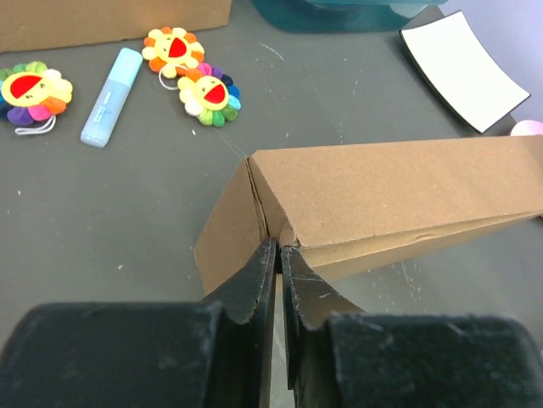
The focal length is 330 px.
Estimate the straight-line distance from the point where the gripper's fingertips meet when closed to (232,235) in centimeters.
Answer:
5.5

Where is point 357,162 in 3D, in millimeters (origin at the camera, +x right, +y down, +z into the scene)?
(45, -23, 184)

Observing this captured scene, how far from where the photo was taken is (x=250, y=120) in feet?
1.305

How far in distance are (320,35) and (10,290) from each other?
0.490 metres

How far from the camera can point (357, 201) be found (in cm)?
16.8

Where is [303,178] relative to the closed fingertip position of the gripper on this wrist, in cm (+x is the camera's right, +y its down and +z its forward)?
(1.3, -3.2, 1.6)

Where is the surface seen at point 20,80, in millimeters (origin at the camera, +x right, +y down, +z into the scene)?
(-234, -114, 301)

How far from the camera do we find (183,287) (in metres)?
0.303

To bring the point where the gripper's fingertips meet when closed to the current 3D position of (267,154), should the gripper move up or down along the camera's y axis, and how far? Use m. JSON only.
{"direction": "up", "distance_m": 0.045}

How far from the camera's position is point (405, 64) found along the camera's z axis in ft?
1.803

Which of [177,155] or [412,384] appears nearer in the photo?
[412,384]

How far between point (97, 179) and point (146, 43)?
0.172m

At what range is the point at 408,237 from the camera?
17.9 cm

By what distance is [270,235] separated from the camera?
159 mm

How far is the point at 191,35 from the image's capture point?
38.8 centimetres

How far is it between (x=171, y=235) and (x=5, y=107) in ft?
0.605

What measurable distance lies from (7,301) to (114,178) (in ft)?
0.422

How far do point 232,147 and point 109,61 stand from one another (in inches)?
6.40

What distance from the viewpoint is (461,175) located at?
0.207 metres

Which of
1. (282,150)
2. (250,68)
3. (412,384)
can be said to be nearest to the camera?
(412,384)

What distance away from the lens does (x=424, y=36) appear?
1.875ft

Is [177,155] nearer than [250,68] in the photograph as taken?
Yes

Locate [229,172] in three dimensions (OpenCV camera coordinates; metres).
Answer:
(-0.051, -0.034, 0.362)

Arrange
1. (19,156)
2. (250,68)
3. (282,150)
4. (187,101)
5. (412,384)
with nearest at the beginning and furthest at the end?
1. (412,384)
2. (282,150)
3. (19,156)
4. (187,101)
5. (250,68)

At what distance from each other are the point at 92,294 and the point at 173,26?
313 mm

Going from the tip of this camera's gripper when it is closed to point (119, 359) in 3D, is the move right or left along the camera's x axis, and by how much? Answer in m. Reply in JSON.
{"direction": "left", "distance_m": 0.016}

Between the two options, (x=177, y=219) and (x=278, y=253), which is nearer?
(x=278, y=253)
